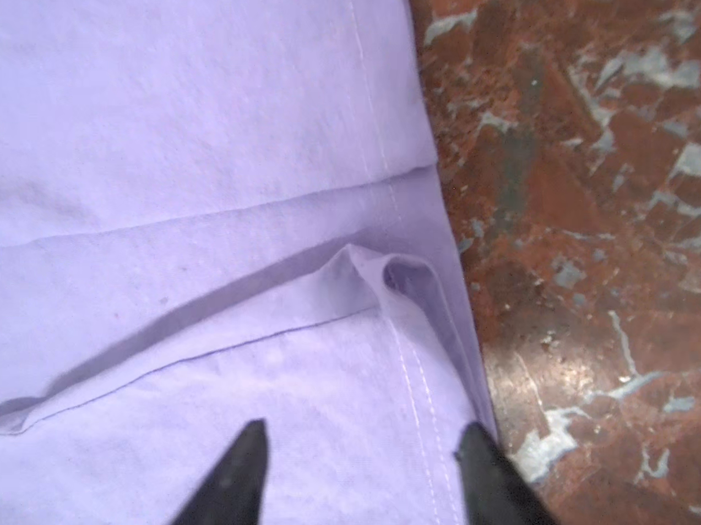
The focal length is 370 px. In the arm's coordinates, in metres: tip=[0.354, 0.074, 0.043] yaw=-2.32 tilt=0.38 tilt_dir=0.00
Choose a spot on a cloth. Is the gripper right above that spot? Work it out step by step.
Cloth: at (150, 252)
Spot straight below the gripper: (378, 372)
Error right in the picture ≈ -0.084 m
Error up in the picture ≈ 0.032 m
Picture right, in the arm's axes = (cos(yaw), sin(yaw)) = (cos(-2.32), sin(-2.32)) = (-0.681, -0.732)
Picture up, in the arm's axes = (-sin(yaw), cos(yaw)) = (0.732, -0.681)
Move = error right · picture right + error up · picture up = -0.084 · (-0.681, -0.732) + 0.032 · (0.732, -0.681) = (0.081, 0.040) m
New position = tip + move = (0.354, 0.074) + (0.081, 0.040) = (0.435, 0.114) m
Distance to move = √(0.081² + 0.040²) = 0.090 m
Lined up (within 0.02 m)? 0.090 ≥ 0.02, so no
